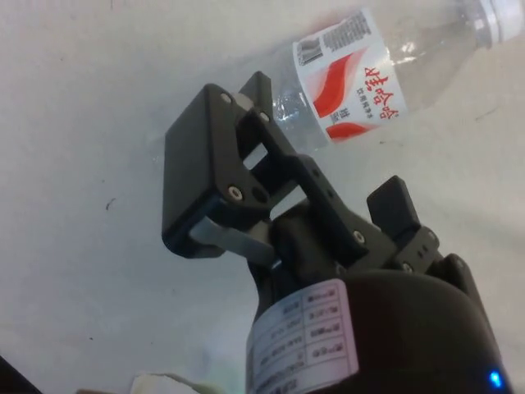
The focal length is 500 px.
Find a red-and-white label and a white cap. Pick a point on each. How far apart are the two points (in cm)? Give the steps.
Red-and-white label: at (343, 63), depth ≈ 27.0 cm
White cap: at (505, 16), depth ≈ 26.5 cm
Difference in the image plane ≈ 8.8 cm
Depth difference = 27.0 - 26.5 = 0.5 cm
Straight-line distance = √(difference in the image plane² + depth difference²) = √(8.8² + 0.5²) = 8.8 cm
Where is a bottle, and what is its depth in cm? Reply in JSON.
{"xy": [376, 67], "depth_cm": 26.7}
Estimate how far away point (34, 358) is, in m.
0.580
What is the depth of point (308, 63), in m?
0.277
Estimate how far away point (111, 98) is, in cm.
34.6
